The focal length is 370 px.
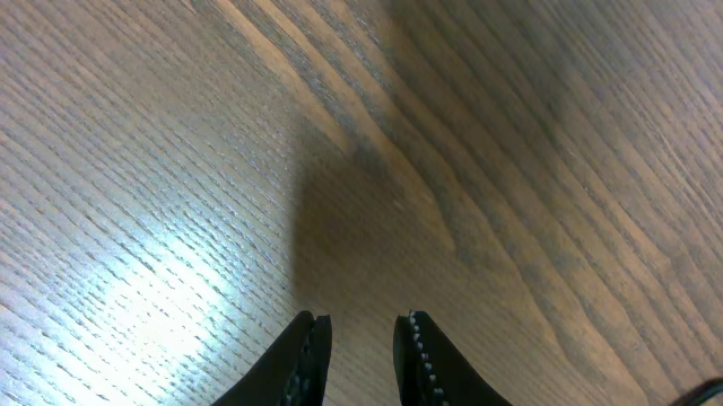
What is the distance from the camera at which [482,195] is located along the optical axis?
156 millimetres

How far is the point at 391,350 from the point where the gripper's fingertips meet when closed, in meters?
0.066

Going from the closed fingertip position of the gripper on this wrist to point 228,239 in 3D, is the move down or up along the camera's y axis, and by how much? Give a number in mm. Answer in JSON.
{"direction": "up", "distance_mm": 20}

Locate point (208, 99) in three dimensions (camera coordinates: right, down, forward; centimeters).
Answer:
(-5.7, -3.8, 13.3)

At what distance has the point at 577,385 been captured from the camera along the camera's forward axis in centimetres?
17.3

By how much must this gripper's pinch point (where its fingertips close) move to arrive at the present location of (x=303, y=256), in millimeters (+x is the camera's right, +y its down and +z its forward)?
(-23, -13, 49)

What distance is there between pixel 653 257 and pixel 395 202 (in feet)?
0.433

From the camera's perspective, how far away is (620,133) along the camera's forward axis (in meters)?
0.166

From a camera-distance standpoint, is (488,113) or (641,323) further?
(641,323)

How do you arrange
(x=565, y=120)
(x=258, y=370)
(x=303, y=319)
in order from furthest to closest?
(x=565, y=120) → (x=303, y=319) → (x=258, y=370)

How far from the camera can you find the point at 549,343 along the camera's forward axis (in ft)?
0.551

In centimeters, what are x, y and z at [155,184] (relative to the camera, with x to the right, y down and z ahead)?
(-7.6, -0.7, 13.2)

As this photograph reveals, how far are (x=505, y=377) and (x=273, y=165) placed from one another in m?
0.138

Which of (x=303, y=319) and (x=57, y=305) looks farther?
(x=57, y=305)

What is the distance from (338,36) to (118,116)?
0.084 metres

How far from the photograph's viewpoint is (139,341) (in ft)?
0.443

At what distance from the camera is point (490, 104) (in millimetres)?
153

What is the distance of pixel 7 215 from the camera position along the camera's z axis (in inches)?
4.88

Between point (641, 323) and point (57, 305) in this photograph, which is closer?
point (57, 305)

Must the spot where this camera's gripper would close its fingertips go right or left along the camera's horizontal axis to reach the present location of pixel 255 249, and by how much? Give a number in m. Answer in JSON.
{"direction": "left", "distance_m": 0.041}

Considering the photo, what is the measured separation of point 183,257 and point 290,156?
0.055 m

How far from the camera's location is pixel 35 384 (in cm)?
13.0

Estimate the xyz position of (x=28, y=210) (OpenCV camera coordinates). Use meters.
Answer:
(-0.116, 0.002, 0.125)

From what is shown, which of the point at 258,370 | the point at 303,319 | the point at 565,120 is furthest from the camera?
the point at 565,120

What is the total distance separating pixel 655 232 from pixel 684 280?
1.21 inches

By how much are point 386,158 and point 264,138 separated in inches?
1.88

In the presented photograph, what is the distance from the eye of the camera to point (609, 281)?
0.562 feet
